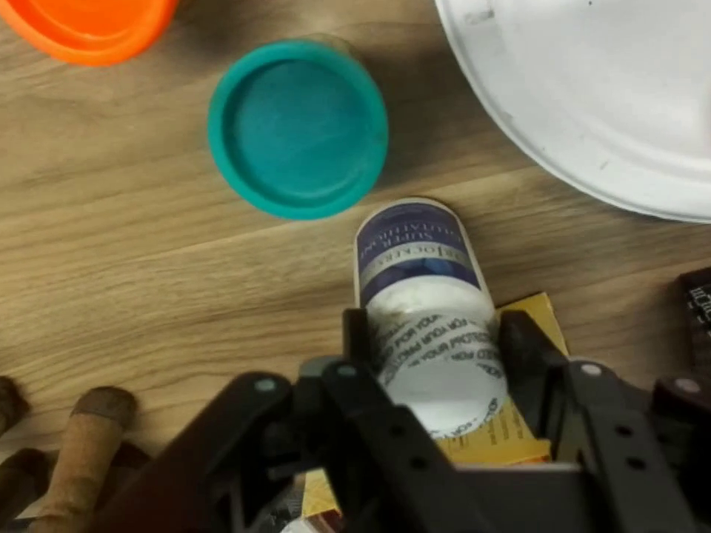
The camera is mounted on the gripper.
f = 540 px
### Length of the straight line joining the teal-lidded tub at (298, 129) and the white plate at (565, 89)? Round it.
approx. 9 cm

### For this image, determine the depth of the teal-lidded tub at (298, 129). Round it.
approx. 15 cm

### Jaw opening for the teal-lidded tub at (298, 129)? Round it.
approx. 5 cm

